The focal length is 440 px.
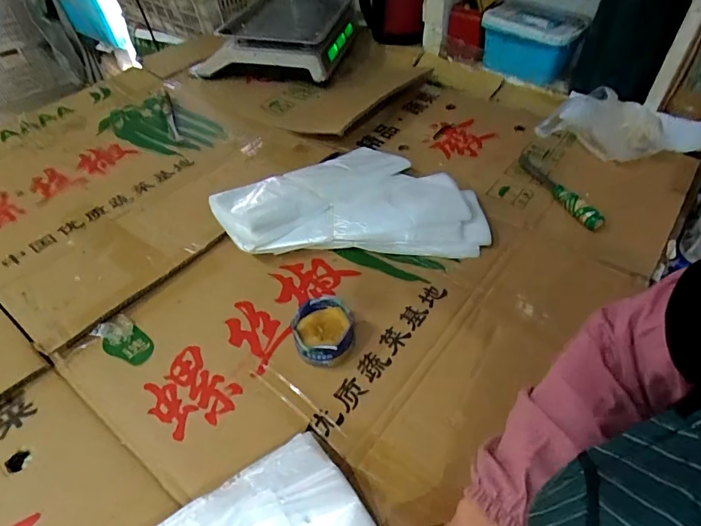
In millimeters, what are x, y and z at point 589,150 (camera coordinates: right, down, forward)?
(421, -198, 775)

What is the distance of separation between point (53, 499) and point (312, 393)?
0.873ft

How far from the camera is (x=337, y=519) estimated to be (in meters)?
0.376

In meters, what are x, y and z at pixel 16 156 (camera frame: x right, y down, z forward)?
(-0.655, -0.210, 0.863)

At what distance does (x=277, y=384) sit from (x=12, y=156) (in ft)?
2.534

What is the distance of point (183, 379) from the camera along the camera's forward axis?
1.664ft

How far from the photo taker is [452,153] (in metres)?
0.810

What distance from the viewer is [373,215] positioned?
25.00 inches

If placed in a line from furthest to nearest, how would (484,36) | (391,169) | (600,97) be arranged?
(484,36)
(600,97)
(391,169)

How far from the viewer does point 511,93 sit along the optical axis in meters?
1.003

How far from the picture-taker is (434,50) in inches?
42.91

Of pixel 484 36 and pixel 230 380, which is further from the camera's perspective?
pixel 484 36

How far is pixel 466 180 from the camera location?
75.5cm

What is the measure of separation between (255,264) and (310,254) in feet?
0.255

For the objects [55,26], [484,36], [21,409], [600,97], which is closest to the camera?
[21,409]

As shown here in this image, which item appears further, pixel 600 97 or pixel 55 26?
pixel 55 26

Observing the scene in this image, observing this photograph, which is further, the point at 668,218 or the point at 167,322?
the point at 668,218

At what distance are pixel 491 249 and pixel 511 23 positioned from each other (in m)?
0.592

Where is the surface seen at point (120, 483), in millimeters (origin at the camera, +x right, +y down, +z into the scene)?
(-227, 218, 435)

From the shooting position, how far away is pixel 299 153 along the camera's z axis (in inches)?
32.12

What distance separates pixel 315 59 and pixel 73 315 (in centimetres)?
65.4

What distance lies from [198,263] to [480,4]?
2.679 ft

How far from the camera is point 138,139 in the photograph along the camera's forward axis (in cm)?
86.8
